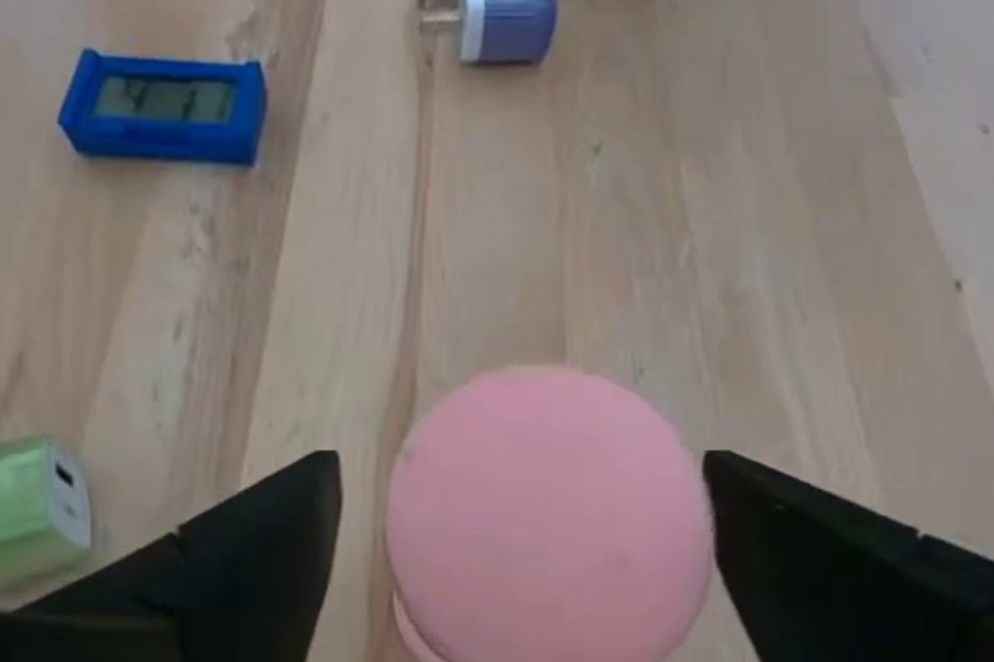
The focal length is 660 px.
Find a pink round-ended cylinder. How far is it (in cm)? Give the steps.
Pixel: (548, 522)
Endpoints: (388, 531), (711, 531)
Apparent size = 711 - 388 = 323 px
True size ≈ 4.3 cm
Depth = focal length * true size / apparent size = 660 * 4.3 / 323 = 8.8 cm
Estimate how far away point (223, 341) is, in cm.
20.4
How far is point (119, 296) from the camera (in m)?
0.208
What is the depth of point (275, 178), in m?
0.232
